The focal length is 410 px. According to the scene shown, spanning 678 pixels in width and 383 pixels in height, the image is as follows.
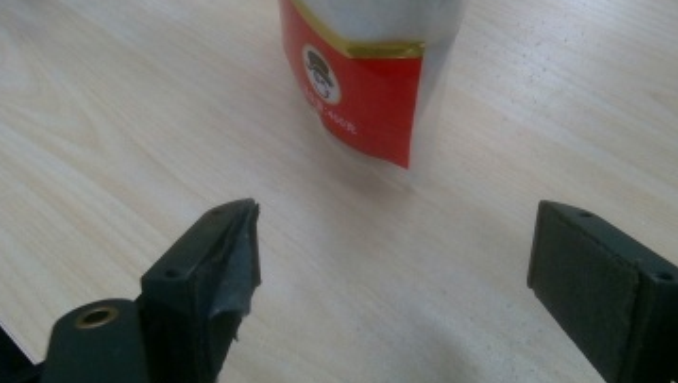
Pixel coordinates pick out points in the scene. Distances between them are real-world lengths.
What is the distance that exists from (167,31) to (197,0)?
0.096 feet

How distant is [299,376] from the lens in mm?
128

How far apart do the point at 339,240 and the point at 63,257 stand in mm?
99

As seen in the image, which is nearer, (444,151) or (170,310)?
(170,310)

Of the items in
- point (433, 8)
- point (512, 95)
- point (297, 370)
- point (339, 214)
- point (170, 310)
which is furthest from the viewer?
point (512, 95)

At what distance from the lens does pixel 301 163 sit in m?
0.17

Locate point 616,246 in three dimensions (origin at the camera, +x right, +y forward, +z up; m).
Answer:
(0.050, 0.072, -0.010)

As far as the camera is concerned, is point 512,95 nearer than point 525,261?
No

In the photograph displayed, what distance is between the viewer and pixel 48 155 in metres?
0.17

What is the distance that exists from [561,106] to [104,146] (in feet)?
0.68

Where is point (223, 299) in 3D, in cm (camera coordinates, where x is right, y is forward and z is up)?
(-2.1, 7.5, -1.9)

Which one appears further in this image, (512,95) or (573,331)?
(512,95)

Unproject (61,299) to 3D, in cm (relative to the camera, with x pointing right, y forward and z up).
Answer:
(-9.4, 14.2, -3.7)

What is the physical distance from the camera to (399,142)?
0.471ft

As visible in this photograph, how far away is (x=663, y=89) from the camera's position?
7.85 inches

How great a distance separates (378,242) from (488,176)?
0.184 feet

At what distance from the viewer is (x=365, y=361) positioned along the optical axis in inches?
5.12

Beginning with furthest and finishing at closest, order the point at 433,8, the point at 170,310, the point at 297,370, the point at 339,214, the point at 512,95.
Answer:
1. the point at 512,95
2. the point at 339,214
3. the point at 297,370
4. the point at 433,8
5. the point at 170,310

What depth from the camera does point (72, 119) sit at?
18.6 cm

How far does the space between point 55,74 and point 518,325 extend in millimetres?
231

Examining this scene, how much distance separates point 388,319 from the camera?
0.14 meters

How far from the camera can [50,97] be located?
0.635ft
